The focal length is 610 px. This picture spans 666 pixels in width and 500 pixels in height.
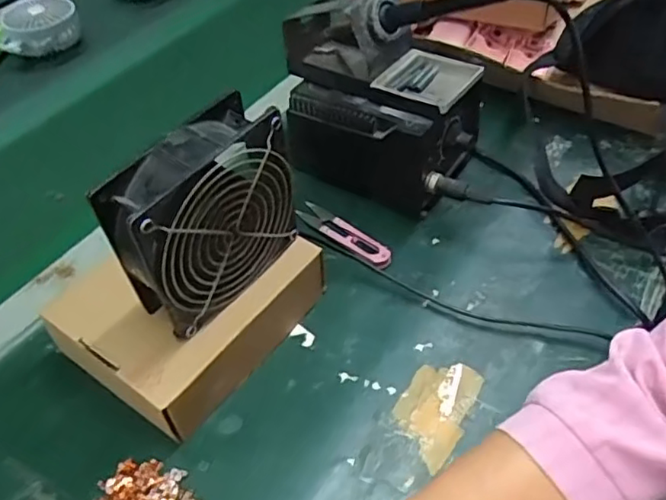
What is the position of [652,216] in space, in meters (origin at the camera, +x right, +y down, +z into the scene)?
(0.262, -0.027, 0.496)

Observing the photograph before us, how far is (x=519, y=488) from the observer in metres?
0.29

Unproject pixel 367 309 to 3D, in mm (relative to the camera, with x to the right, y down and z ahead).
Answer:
(28, 47, 484)

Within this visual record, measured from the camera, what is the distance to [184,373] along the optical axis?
1.286 ft

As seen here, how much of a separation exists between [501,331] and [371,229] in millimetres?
141

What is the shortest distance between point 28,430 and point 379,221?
0.32 meters

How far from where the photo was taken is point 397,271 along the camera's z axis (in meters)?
0.50

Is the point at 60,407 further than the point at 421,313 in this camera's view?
No

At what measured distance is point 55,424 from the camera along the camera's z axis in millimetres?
421

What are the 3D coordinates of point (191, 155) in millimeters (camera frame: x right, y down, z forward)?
(-81, -54, 347)

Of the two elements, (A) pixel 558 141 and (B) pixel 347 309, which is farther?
(A) pixel 558 141

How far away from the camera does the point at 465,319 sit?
472 mm

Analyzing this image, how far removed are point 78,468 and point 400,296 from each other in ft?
0.86

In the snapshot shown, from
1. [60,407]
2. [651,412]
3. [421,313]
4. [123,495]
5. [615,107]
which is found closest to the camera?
[651,412]

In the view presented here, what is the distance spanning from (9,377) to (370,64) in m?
0.37

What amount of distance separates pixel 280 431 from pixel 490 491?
166 millimetres

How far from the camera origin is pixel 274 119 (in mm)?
371

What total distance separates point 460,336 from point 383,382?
7.2 cm

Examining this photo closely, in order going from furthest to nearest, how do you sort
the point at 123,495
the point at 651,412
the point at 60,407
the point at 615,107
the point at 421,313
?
the point at 615,107 → the point at 421,313 → the point at 60,407 → the point at 123,495 → the point at 651,412

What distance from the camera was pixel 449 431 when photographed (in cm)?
40.9

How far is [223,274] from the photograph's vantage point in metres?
0.40

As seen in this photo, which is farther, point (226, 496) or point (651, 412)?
point (226, 496)

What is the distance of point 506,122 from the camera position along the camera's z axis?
0.62 m
